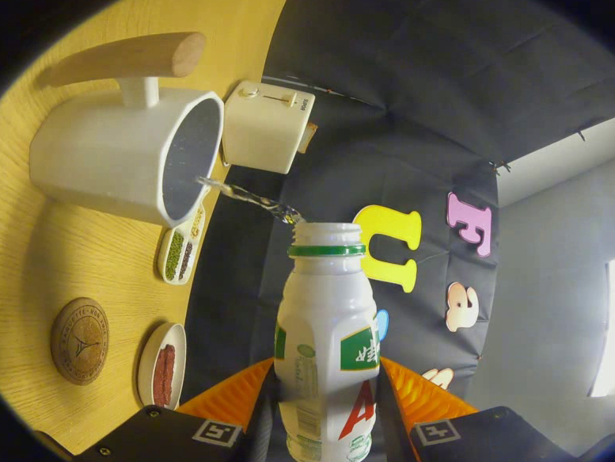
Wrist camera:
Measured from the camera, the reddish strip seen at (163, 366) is 32.6 centimeters away.
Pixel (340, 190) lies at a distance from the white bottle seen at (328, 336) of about 91.8 centimeters.
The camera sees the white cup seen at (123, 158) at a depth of 8.2 centimeters.
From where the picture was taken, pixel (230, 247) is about 78.9 centimeters away.
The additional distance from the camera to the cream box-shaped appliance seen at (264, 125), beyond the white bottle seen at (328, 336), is 37.6 centimeters.
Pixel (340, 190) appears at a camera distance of 98.1 centimeters.
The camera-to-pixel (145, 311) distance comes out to 31.9 centimeters.
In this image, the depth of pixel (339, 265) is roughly 11.2 centimeters.
